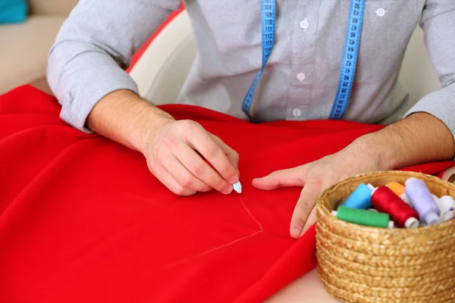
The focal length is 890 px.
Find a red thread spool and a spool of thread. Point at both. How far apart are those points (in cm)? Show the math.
Red thread spool: pixel (394, 207), depth: about 87.8 cm
Spool of thread: pixel (363, 217), depth: about 86.3 cm
Offset across the image: about 3.4 cm
Depth offset = 87.8 - 86.3 = 1.5 cm
Distance = sqrt(offset across the image^2 + depth offset^2) = sqrt(3.4^2 + 1.5^2) = 3.7 cm
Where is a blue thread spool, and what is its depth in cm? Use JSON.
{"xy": [359, 198], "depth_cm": 91.2}
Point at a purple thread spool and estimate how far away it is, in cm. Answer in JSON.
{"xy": [422, 201], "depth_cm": 88.1}
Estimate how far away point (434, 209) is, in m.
0.87
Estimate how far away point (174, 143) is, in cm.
114.0
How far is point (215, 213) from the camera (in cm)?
108.5
